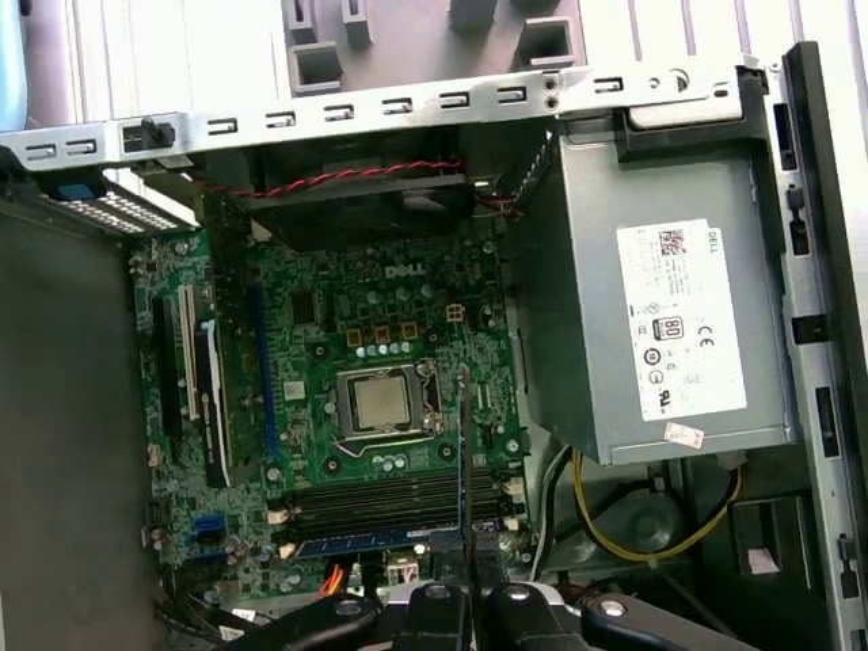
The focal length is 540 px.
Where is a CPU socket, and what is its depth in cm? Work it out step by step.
Location: (384, 400)
Opposite edges: (338, 405), (438, 396)
Apparent size = √((438 - 338)² + (405 - 396)²) = 100 px
True size ≈ 6.5 cm
Depth = focal length × true size / apparent size = 540 × 6.5 / 100 = 35.1 cm
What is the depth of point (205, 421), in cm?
28.1
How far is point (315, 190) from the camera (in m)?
0.214
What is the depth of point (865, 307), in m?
0.196
